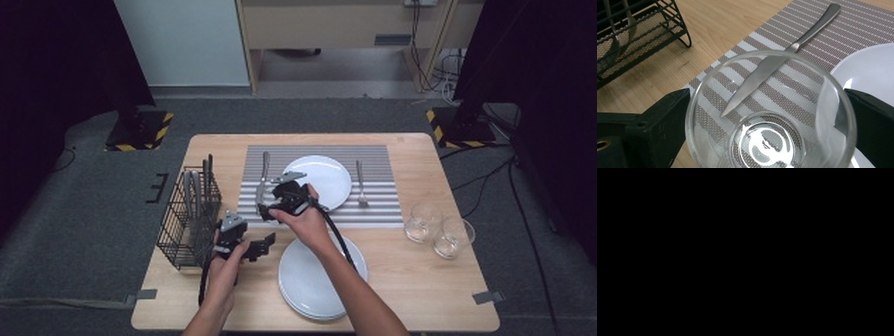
How far does the white plate at (881, 77) lie from the point of view of this shot in centimetres? Number only. 16.5
Which of these is closer to the viewer: point (742, 1) or point (806, 55)? point (806, 55)
Give the depth of point (878, 76) relative to the camera. Answer in centimetres. Number only. 16.6
Please estimate how far point (661, 56) lies from the white plate at (881, 77). Answer in centimetres. Number only. 25.8
From the camera's point of view, which is nearer: point (661, 56) or point (622, 151)? point (622, 151)
So how far is point (742, 1) from point (878, 76) in centimetres? Number only. 22.3
